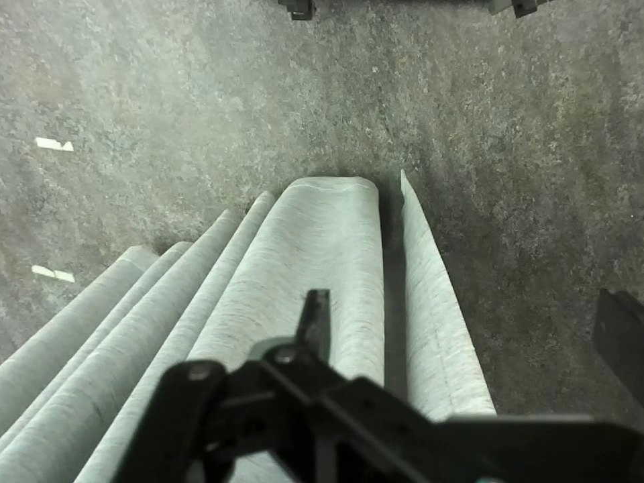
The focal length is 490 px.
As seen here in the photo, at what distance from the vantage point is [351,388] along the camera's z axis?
0.315 feet

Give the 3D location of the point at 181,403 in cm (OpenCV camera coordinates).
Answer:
(-2.8, 3.2, 10.1)

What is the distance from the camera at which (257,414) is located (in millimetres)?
115

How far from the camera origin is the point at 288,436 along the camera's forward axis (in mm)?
118

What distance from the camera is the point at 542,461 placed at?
0.082 metres

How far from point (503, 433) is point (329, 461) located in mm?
35

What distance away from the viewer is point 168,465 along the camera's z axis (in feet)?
0.281

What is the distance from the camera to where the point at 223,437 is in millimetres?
113

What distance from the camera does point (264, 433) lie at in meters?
0.118

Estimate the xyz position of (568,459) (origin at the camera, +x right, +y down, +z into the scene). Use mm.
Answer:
(43, 38, 83)

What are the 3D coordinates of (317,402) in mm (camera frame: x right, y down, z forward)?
(-1, 31, 94)

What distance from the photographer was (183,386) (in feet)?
0.350

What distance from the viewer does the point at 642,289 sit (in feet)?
4.021
